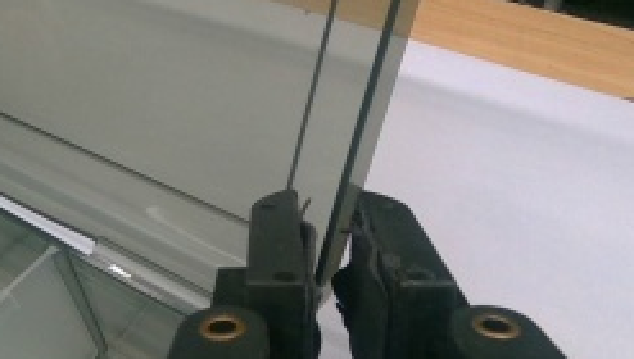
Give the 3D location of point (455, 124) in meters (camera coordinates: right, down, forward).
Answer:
(0.050, -0.020, 0.208)

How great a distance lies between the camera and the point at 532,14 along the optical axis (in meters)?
0.310

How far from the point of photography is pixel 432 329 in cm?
7.5

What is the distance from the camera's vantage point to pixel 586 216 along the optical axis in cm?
17.8

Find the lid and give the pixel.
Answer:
(93, 62)

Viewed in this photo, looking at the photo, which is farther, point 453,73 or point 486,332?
point 453,73

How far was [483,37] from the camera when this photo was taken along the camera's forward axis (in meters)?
0.292

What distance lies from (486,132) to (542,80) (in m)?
0.044

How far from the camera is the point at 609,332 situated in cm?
14.8

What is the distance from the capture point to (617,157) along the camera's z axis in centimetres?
19.8

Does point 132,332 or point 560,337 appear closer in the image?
point 132,332

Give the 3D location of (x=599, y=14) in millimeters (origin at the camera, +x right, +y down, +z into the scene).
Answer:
(797, -468, 1657)

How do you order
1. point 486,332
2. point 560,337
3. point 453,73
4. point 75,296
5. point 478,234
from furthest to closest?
point 453,73, point 478,234, point 560,337, point 75,296, point 486,332

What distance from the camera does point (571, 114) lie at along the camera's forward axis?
214 millimetres

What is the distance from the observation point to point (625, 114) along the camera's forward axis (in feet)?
0.704

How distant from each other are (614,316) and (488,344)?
0.105 m

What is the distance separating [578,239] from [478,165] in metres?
0.039

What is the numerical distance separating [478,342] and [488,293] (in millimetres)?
94
